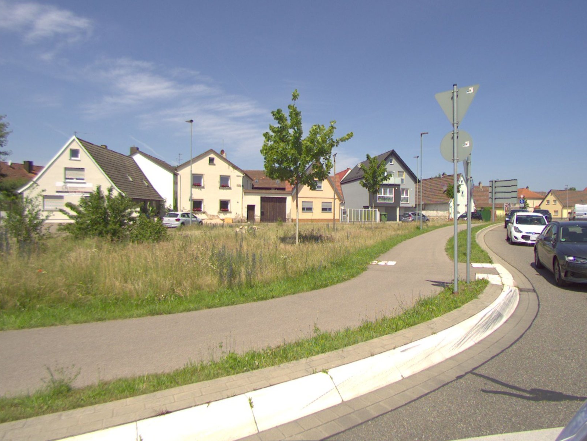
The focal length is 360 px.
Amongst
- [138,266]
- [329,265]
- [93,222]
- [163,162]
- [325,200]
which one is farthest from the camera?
[163,162]

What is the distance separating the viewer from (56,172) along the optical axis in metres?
35.6

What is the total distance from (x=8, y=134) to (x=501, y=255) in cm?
4422

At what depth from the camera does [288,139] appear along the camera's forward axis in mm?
15394

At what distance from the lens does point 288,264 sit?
9.24 metres

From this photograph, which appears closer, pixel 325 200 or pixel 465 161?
pixel 465 161

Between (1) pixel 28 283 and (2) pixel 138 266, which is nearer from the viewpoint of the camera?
(1) pixel 28 283

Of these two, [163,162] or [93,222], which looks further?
[163,162]

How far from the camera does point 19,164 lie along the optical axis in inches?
2355

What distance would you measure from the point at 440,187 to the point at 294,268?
2299 inches

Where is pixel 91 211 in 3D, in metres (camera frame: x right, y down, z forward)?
(-7.53, -0.34, 13.95)

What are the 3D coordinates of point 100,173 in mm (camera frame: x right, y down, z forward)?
(-19165, -4523, 37045)

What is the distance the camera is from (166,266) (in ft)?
25.5

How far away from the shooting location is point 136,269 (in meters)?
7.33

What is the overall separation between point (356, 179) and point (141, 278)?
56.3 m

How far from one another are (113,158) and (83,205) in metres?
31.4

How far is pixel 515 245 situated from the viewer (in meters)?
17.0

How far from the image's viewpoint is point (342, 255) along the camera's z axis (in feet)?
40.2

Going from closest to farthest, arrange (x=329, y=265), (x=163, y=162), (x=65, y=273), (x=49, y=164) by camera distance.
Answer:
(x=65, y=273) < (x=329, y=265) < (x=49, y=164) < (x=163, y=162)

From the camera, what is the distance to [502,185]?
47.8 metres

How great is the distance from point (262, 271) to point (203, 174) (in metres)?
34.4

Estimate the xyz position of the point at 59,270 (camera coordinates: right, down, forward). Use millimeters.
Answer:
(-4846, 988, 7789)

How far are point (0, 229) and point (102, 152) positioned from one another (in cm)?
3314
